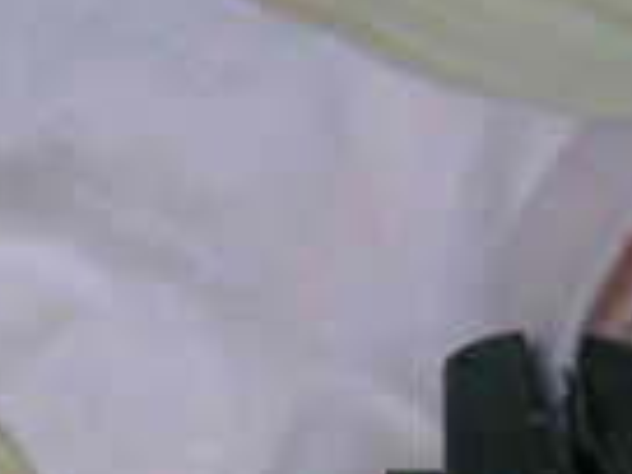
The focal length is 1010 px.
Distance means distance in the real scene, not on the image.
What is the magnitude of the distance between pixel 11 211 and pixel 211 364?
0.046 m

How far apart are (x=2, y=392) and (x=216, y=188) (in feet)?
0.148

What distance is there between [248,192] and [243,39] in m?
0.032

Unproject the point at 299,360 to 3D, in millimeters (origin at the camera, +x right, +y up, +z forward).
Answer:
(-2, -16, 134)

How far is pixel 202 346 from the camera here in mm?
144

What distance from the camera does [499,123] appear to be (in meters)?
0.130

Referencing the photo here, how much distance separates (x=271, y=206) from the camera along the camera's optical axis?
0.143 m

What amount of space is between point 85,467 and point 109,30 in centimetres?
7.1

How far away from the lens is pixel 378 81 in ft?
0.486

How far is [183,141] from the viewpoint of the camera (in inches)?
5.96

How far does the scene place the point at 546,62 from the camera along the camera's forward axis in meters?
0.173

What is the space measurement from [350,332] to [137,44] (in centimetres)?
6.6

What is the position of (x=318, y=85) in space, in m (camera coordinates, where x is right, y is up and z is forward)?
(0.001, 0.021, 0.151)

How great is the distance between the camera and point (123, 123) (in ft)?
0.516

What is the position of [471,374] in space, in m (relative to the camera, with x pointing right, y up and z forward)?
(0.015, -0.013, 0.093)

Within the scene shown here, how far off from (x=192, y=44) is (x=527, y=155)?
0.215 feet

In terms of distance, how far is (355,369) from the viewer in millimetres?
127

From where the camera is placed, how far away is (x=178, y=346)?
145 mm
